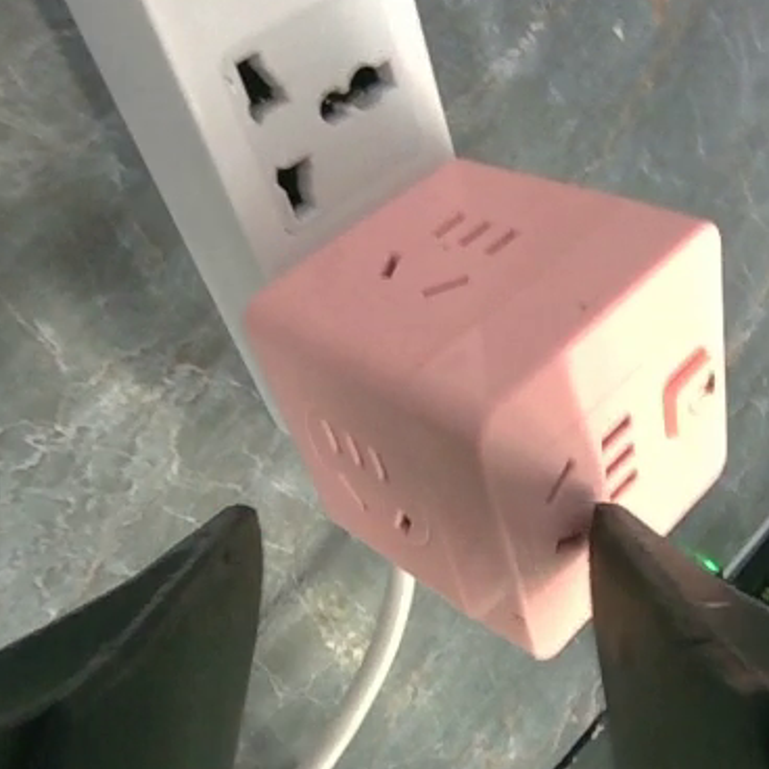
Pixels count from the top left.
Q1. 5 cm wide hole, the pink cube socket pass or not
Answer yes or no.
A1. no

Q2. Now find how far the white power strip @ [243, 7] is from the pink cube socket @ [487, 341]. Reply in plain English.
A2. Going straight from the pink cube socket @ [487, 341] to the white power strip @ [243, 7] covers 6.6 cm.

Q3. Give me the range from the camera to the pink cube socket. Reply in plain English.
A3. In this image, the depth of the pink cube socket is roughly 13.3 cm.

